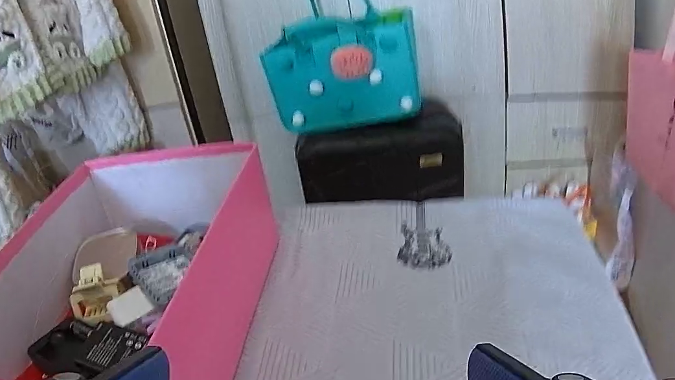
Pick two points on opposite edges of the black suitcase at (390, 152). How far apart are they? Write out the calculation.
Actual size ~ 35.5 cm
Endpoints: (296, 163), (463, 145)
Size in the image = sqrt((463 - 296)**2 + (163 - 145)**2) = 168 px
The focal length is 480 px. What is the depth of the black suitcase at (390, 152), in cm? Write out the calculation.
Distance = focal length * actual size / size in the image = 480 * 35.5 / 168 = 101.4 cm
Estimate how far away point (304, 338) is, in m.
0.39
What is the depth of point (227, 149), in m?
0.45
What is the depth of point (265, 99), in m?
1.18
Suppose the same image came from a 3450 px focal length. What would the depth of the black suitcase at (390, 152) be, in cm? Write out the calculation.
Distance = focal length * actual size / size in the image = 3450 * 35.5 / 168 = 729.0 cm
